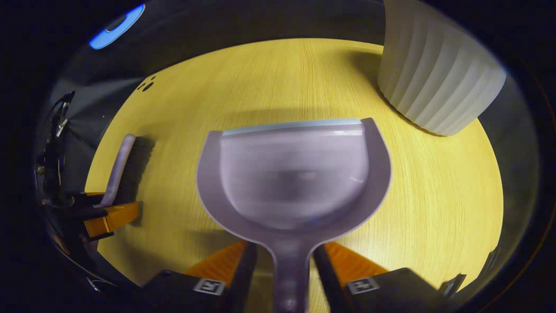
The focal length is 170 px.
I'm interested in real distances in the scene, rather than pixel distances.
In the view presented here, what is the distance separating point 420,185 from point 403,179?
2.8 centimetres

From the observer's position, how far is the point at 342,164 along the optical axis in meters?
0.158

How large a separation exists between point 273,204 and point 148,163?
0.242m

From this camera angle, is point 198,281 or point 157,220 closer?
point 198,281

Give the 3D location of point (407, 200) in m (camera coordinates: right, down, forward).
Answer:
(0.149, 0.055, 0.146)

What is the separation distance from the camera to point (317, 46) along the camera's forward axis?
324 mm

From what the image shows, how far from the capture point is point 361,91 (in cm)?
23.2

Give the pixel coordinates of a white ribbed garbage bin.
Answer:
(436, 80)

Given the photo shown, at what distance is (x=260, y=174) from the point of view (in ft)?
0.558

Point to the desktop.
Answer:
(441,196)

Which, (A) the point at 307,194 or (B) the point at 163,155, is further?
(B) the point at 163,155

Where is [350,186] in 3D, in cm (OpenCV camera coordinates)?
(6.9, 3.2, 14.9)

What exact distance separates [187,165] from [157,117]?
7.54 inches

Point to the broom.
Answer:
(122, 167)

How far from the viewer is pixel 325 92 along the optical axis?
9.38 inches

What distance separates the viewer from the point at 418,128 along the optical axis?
0.186m

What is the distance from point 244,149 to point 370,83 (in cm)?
24.8

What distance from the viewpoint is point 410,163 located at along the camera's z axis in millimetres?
166

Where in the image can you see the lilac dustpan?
(294, 180)

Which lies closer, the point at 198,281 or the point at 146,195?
the point at 198,281

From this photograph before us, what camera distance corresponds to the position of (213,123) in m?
0.242
